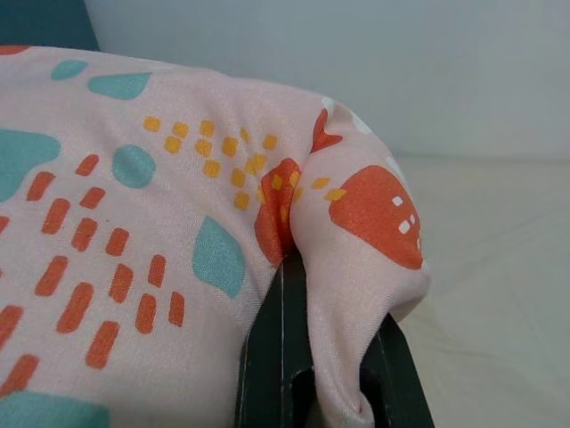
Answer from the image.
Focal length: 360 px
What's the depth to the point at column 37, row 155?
About 8.0 centimetres from the camera.
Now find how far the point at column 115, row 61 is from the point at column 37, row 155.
Approximately 5.2 centimetres.
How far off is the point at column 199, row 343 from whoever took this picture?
6.8 centimetres or so.
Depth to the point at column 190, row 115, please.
I'd estimate 10.5 centimetres.
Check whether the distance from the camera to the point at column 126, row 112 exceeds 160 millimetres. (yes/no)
no
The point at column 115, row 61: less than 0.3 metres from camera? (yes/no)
yes
